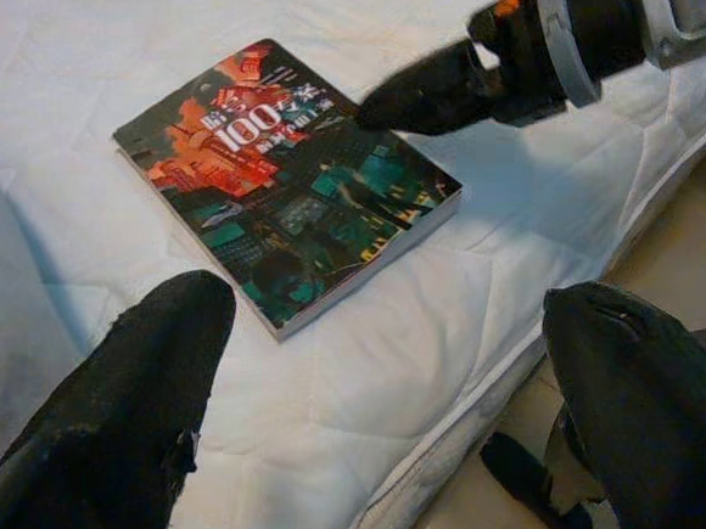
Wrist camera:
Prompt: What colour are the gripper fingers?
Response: The gripper fingers are black.

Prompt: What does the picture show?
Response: A book with an illustrated cover lies on a white quilted surface, with black gripper fingers around it.

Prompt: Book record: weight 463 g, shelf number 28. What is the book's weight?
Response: 463 g

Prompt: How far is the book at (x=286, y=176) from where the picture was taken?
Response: 32.2 cm.

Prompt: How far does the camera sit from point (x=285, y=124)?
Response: 34.3 cm.

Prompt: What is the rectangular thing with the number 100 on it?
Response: A paperback book

